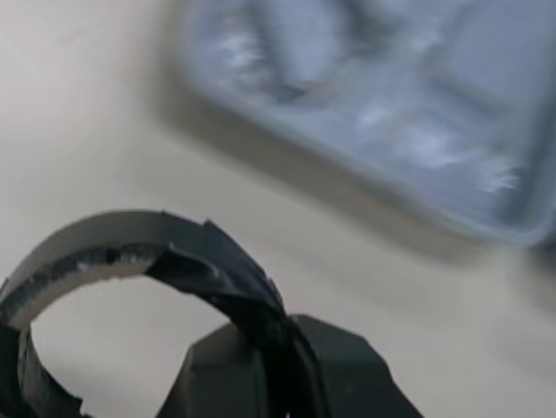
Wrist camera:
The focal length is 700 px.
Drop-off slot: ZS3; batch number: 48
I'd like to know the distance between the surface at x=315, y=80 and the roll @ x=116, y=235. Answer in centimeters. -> 11.9
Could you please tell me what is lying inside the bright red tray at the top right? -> The tray at the top right is actually pale blue-grey rather than red, and what is in it is too blurry to name.
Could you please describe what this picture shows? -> A blurry close-up shows a black ring-shaped object by dark gripper fingers at the bottom, with a shallow container on a light surface behind.
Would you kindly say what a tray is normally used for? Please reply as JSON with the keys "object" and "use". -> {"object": "tray", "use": "holding or carrying items"}
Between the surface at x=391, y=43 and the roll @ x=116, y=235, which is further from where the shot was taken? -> surface at x=391, y=43
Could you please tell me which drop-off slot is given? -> Slot ZS3
